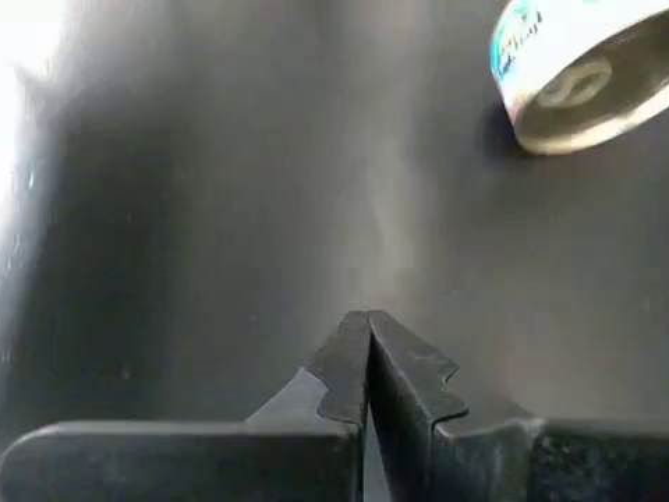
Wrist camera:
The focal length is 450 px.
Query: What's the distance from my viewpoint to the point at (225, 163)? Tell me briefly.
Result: Depth: 0.252 meters.
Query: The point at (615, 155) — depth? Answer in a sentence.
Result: I'd estimate 0.232 meters.
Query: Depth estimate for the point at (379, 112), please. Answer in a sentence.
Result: The camera is 0.251 meters from the point at (379, 112).
